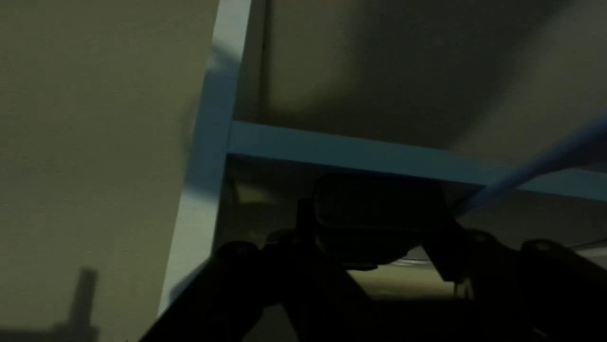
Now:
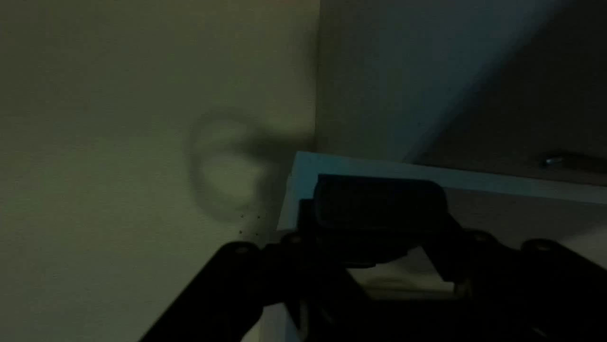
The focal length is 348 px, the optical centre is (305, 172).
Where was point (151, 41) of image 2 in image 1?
out of view
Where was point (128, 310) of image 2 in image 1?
[115, 148]
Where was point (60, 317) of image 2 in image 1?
[49, 149]
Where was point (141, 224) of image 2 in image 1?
[126, 70]
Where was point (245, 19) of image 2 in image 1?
out of view
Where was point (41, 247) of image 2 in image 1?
[26, 84]
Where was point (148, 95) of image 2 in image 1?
out of view
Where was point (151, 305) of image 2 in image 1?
[138, 146]
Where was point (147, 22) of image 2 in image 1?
out of view
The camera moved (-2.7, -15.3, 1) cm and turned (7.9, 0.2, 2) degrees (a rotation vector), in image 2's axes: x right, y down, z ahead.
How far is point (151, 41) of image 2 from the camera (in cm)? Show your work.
Match in image 1: out of view, so can't triangulate
Depth by eye: about 57.0 cm
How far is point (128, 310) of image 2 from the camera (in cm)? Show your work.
Match in image 1: (115, 148)
Lens distortion: small
Corrected for the turn = (115, 148) rotated by (-7.9, -0.2, -2) degrees = (113, 203)
Parallax in y = 203 - 310 = -107 px
Pixels from centre = 203 - 172 = 31 px
Depth = (focal length * move down - pixels from centre * move ahead) / parallax = (348 * (-15.3) - 31 * 1) / (-107) = (-5324.4 - 31) / (-107) = -5355.4 / (-107) = 50.1 cm
